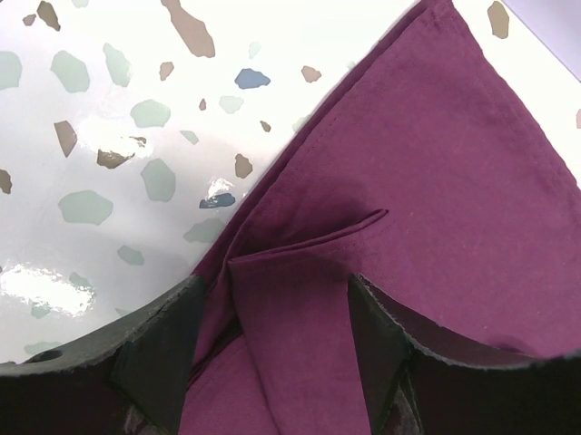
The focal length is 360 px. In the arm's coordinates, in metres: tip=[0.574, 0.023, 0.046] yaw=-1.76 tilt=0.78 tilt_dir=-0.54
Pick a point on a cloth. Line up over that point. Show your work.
Cloth: at (422, 183)
Spot straight below the gripper: (266, 269)
Offset right in the picture: about 0.090 m
Offset up in the picture: about 0.040 m
Picture right, in the arm's axes = (cos(yaw), sin(yaw)) = (cos(-1.76), sin(-1.76)) = (-0.188, -0.982)
Picture up, in the arm's axes = (-sin(yaw), cos(yaw)) = (0.982, -0.188)
Move = offset right * picture right + offset up * picture up = 0.090 * (-0.188, -0.982) + 0.040 * (0.982, -0.188) = (0.022, -0.096) m
Target = tip + move = (0.574, 0.023) + (0.022, -0.096) = (0.596, -0.073) m
Length of the move = sqrt(0.022^2 + (-0.096)^2) = 0.098 m
Lined up already (within 0.02 m)? 0.098 >= 0.02, so no
